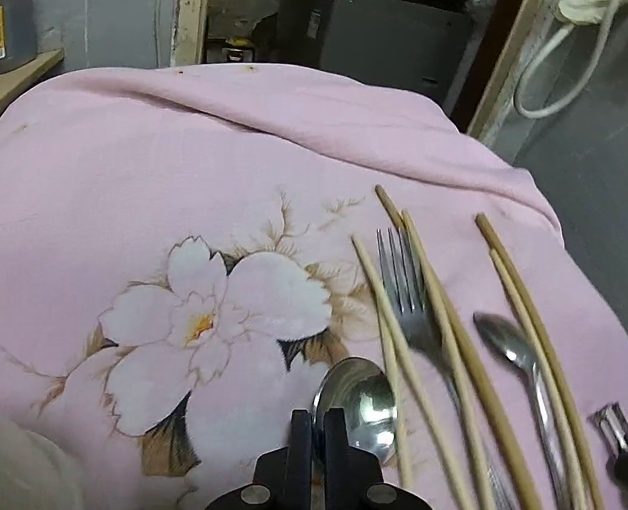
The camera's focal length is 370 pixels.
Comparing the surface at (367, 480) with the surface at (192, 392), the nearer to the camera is the surface at (367, 480).
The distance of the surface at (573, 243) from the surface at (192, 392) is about 35.7 inches.
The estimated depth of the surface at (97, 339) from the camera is 5.1 inches.
